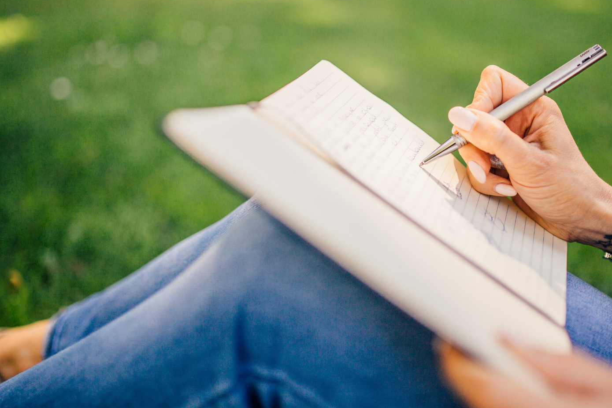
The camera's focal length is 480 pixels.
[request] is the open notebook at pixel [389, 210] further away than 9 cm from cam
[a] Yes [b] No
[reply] [a]
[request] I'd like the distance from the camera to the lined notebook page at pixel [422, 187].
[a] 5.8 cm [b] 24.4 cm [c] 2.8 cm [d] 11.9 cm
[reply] [b]
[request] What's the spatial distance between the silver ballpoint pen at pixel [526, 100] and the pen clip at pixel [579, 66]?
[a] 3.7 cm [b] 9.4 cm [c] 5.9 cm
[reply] [a]
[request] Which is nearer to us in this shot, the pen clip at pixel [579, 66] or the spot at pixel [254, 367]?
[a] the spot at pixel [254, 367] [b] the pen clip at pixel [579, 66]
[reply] [a]
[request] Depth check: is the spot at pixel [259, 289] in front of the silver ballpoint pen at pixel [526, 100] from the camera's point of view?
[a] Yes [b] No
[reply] [a]
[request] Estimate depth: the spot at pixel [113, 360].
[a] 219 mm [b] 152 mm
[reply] [a]
